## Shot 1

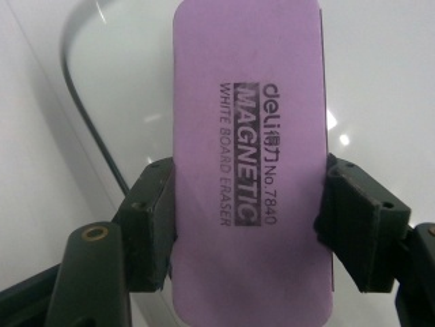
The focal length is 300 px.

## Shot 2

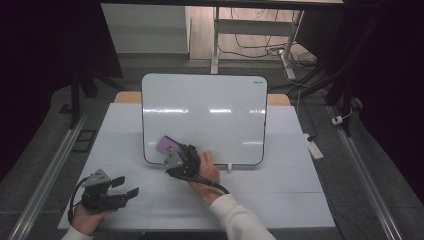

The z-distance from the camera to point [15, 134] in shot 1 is 14.2 centimetres.
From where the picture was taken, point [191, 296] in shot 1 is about 9.2 centimetres away.
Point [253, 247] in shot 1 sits 9.3 centimetres from the camera.
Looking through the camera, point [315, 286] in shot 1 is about 9.1 centimetres away.
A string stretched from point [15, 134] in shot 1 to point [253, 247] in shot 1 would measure 12.5 centimetres.
